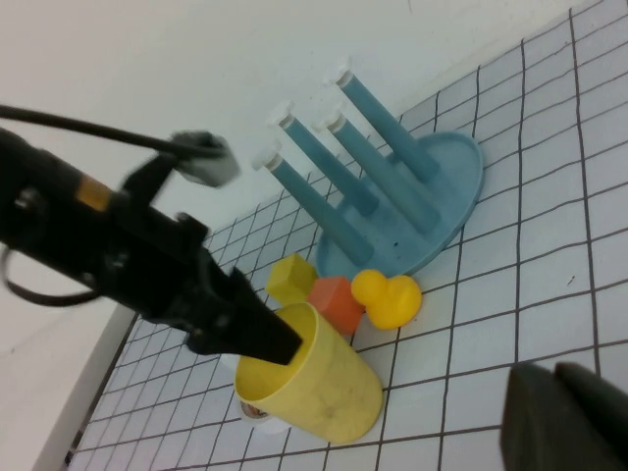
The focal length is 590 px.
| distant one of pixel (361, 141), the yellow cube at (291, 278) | the yellow cube at (291, 278) |
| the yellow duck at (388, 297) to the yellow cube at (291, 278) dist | 4.0 inches |
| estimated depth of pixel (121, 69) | 22.1 inches |
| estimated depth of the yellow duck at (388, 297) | 14.9 inches |
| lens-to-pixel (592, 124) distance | 14.9 inches |
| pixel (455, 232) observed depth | 15.7 inches |
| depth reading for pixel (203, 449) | 17.7 inches |
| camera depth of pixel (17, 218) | 9.9 inches |
